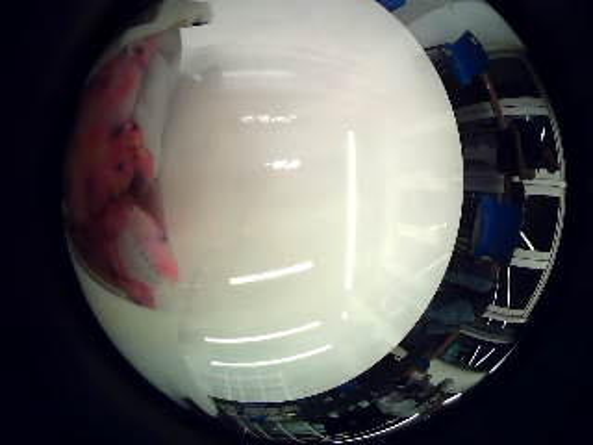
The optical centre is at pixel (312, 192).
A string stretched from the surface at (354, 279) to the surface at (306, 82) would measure 132mm.
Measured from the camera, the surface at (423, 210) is 89mm away.
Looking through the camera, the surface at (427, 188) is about 90mm away.
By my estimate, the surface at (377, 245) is 88mm from the camera.
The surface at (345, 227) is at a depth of 80mm.
